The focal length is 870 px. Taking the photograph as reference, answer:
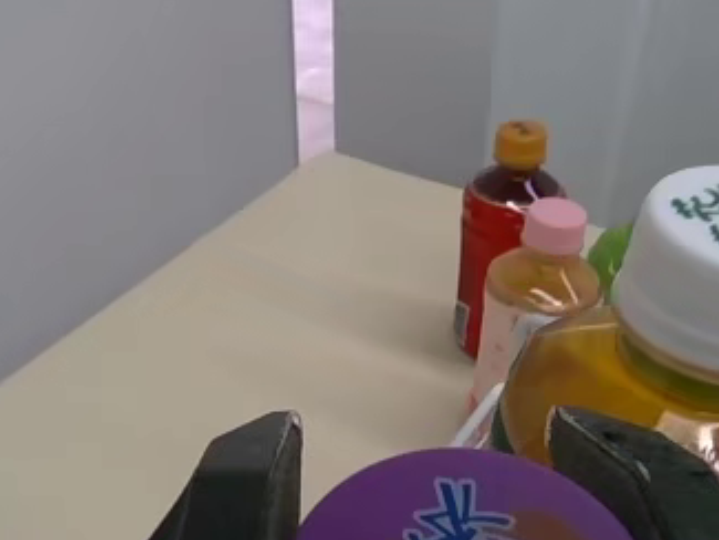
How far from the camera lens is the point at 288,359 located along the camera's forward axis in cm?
56.8

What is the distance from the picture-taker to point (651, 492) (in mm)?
73

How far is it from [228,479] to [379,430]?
44.4cm

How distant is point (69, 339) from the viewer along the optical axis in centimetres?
59.4

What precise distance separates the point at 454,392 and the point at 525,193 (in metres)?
0.131

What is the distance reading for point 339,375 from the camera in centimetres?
55.3

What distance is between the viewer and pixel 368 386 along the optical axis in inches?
21.35

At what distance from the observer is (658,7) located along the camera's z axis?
1.041 meters

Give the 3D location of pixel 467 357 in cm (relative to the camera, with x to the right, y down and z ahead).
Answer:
(7.0, 5.7, 56.2)

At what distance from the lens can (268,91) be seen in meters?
0.904

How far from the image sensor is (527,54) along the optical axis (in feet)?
2.898

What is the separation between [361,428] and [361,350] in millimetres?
72

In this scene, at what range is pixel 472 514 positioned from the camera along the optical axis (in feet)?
0.235

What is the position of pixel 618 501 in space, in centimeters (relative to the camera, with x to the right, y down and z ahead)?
(2.3, 2.1, 7.7)

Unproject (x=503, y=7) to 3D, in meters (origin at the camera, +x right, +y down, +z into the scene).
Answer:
(0.131, -0.237, 0.818)

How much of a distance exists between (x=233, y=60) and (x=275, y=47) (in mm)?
65
